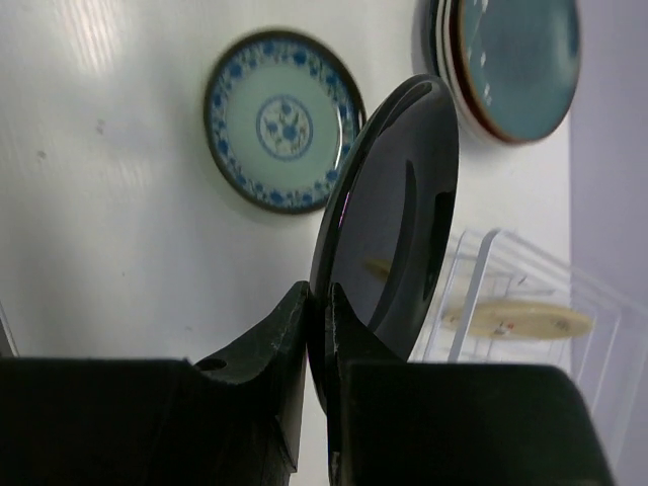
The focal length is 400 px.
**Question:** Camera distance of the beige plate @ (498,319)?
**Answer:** Estimated at 15.6 inches.

